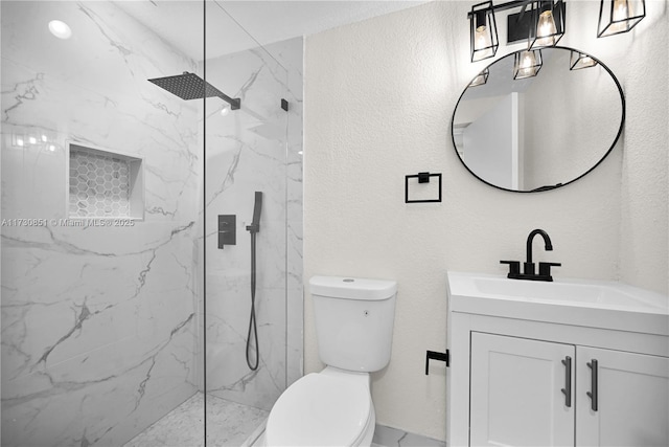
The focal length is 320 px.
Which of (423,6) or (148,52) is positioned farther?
(423,6)

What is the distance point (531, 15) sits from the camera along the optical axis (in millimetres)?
1334

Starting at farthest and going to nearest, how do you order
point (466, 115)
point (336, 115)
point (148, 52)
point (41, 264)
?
1. point (336, 115)
2. point (466, 115)
3. point (148, 52)
4. point (41, 264)

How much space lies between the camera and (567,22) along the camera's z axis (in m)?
1.33

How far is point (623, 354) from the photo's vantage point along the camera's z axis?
0.89 meters

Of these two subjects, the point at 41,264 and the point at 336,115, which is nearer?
the point at 41,264

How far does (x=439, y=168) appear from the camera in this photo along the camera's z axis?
4.98 ft

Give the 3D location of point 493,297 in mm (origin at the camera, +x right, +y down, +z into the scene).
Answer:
(511, 238, 1021)

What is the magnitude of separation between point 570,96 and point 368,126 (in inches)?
34.2

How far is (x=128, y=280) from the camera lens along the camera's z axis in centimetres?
115

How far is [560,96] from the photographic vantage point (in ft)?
4.38

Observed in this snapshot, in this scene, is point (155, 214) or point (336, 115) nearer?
point (155, 214)

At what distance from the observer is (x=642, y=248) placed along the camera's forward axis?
1.13m

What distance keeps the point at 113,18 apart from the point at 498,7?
1.51 metres

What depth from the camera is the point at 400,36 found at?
62.8 inches

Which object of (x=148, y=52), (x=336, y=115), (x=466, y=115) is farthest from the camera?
(x=336, y=115)

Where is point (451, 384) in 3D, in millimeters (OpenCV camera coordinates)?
(396, 547, 1081)

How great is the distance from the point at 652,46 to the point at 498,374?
4.14 feet

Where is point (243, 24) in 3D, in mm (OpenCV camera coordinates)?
(-493, -1071, 1715)

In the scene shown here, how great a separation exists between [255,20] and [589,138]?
1677 millimetres

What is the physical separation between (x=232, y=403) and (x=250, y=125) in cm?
129

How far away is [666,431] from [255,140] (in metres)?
1.76

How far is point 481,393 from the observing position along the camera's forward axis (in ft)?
3.37
